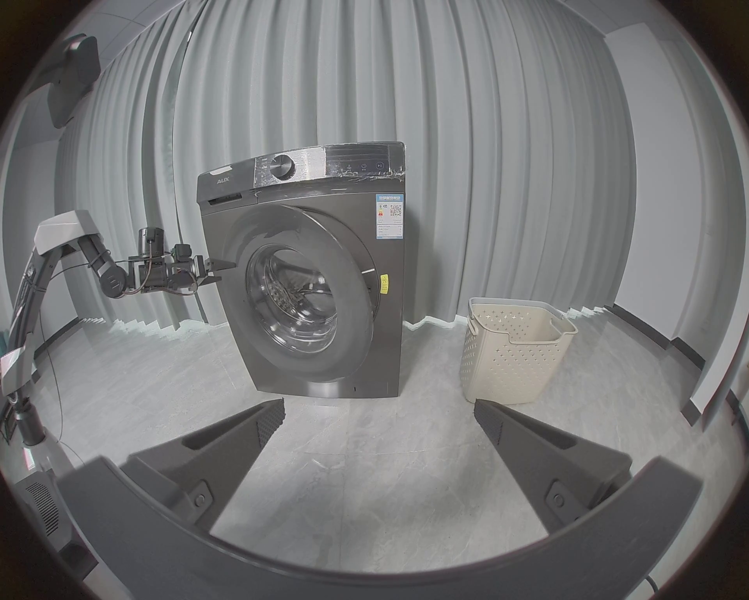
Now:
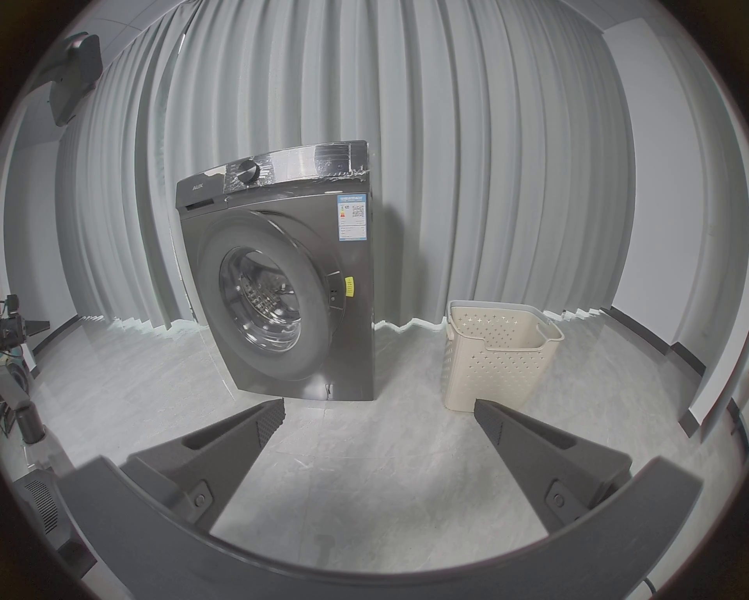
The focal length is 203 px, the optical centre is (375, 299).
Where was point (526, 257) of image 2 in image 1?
[534, 256]
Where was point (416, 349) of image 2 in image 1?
[432, 346]
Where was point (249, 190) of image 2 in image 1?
[282, 186]
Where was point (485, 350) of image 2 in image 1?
[508, 343]
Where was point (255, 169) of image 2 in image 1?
[291, 164]
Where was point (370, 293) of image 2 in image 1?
[403, 291]
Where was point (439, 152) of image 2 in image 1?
[454, 154]
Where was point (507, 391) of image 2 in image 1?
[525, 382]
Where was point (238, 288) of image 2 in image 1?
[262, 288]
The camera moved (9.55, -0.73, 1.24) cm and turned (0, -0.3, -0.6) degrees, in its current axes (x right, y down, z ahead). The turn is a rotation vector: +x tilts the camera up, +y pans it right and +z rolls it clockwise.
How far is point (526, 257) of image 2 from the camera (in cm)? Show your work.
Same point in image 1: (534, 256)
Lens distortion: too large to triangulate
Depth: about 108.0 cm
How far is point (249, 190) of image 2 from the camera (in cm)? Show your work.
Same point in image 1: (282, 186)
Lens distortion: too large to triangulate
Depth: about 43.1 cm
